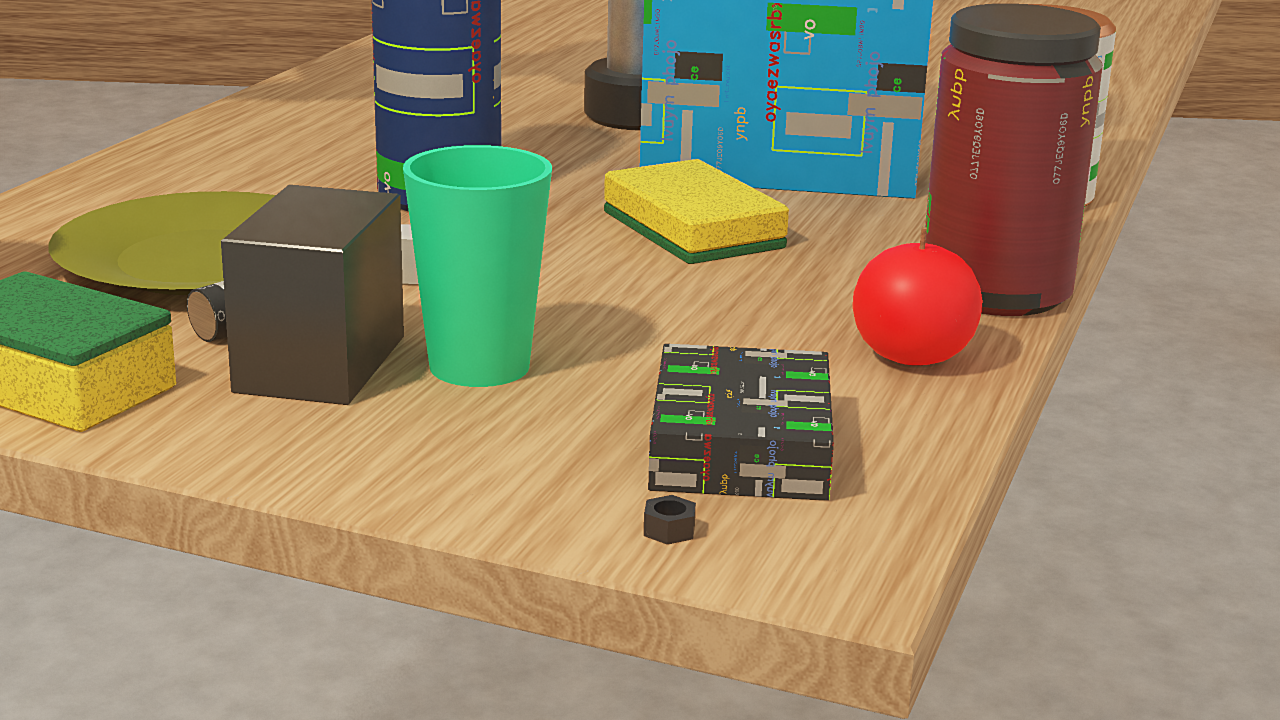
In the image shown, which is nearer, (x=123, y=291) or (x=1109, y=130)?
(x=123, y=291)

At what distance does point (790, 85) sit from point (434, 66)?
0.214 meters

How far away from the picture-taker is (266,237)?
0.790 m

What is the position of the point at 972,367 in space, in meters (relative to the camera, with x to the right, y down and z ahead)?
(0.157, 0.004, 0.865)

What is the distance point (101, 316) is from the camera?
798mm

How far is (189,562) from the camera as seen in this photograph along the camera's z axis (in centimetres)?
216.1

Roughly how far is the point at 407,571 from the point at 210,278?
0.291 m

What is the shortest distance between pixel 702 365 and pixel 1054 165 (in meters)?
0.224

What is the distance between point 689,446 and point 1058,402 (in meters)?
2.006

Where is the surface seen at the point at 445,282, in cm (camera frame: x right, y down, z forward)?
(-8.6, -3.4, 80.7)

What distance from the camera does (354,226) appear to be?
0.806 m

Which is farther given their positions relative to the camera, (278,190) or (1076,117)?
(278,190)

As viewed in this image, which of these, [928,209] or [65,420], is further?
[928,209]

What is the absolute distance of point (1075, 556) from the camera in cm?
223.1

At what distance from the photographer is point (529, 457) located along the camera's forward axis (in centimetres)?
76.5

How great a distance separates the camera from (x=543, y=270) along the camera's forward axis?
0.969m

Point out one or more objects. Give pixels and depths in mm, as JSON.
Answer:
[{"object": "jar", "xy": [1015, 150], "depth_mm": 886}, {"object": "block", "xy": [313, 293], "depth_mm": 788}]

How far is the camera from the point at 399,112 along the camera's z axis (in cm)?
102.3
